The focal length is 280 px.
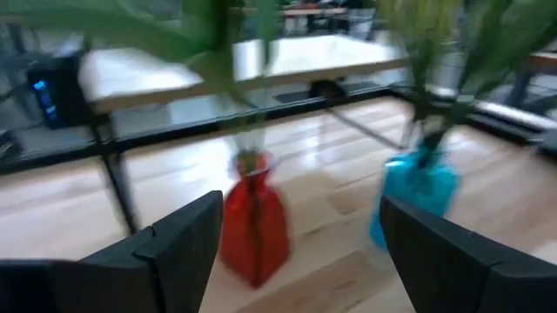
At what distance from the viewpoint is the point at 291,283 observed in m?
0.252

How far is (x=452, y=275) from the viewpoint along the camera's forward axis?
69 millimetres

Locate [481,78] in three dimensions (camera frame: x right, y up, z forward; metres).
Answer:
(0.140, 0.056, 0.193)

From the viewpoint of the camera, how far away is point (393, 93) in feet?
2.296

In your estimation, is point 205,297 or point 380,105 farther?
point 380,105

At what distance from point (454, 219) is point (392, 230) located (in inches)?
11.35

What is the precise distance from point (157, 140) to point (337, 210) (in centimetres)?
31.2

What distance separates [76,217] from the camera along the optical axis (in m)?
0.314

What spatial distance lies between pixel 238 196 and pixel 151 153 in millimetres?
276

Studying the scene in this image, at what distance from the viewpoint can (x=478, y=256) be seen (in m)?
0.063

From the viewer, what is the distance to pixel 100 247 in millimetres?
280

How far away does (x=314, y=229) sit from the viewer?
0.308 meters

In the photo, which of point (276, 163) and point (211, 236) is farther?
point (276, 163)

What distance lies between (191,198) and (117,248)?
295 millimetres

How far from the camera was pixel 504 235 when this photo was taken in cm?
30.9

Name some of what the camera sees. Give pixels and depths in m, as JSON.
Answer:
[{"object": "teal vase", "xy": [420, 193], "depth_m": 0.253}]

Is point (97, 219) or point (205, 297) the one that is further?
point (97, 219)

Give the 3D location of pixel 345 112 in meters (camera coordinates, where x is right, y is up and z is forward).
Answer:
(0.140, 0.099, 0.603)
